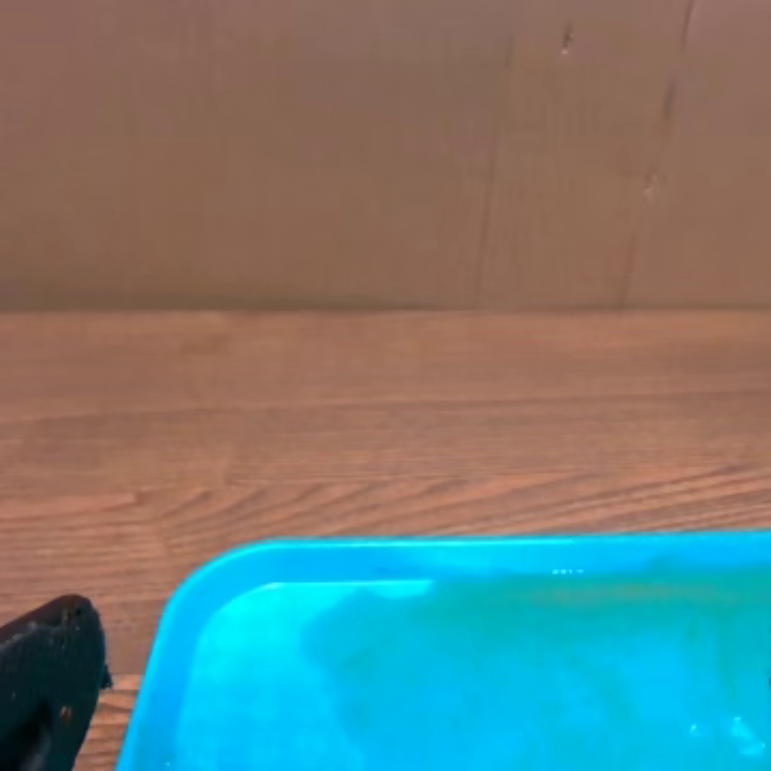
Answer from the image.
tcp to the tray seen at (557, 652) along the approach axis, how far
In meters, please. 0.152
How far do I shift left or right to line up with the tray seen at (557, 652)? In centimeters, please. right: 5.2
